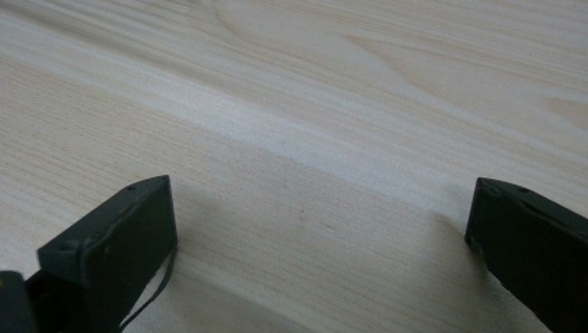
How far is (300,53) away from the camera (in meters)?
0.13

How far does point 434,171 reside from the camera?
0.355 ft

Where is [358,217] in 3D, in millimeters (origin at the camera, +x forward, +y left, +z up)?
(101, -22, -17)

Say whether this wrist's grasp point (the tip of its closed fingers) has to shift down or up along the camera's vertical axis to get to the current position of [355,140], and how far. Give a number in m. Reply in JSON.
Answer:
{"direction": "up", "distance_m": 0.018}

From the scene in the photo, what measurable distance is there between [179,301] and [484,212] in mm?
90

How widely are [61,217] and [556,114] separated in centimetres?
18.7

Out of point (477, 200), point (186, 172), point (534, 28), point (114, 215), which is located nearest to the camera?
point (114, 215)

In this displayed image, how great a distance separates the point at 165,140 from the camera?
11.4 centimetres

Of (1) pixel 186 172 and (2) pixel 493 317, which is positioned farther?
(1) pixel 186 172

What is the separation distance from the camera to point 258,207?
10.2 cm

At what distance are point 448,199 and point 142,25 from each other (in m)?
0.15

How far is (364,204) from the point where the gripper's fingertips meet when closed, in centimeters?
1.9

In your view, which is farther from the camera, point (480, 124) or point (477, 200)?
point (480, 124)

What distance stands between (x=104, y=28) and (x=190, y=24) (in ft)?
0.14

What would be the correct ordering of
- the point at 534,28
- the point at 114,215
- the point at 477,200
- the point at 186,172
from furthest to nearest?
the point at 534,28 → the point at 186,172 → the point at 477,200 → the point at 114,215

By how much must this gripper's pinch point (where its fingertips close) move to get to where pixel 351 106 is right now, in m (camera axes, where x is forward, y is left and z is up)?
(0.009, -0.015, 0.033)

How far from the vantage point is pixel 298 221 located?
3.94 inches

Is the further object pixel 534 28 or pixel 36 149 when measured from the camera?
pixel 534 28

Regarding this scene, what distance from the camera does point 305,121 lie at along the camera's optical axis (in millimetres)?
118

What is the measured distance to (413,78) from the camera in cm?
12.7

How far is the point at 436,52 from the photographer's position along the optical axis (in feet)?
0.44

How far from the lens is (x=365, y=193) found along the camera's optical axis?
0.10 metres

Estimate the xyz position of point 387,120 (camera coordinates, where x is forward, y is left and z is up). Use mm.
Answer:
(118, -37, 19)

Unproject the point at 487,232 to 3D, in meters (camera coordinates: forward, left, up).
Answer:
(0.080, -0.052, -0.017)

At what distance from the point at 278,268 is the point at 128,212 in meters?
0.05

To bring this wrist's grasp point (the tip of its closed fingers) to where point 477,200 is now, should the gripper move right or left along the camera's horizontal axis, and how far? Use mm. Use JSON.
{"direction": "right", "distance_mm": 42}

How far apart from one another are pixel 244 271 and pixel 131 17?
0.13 metres
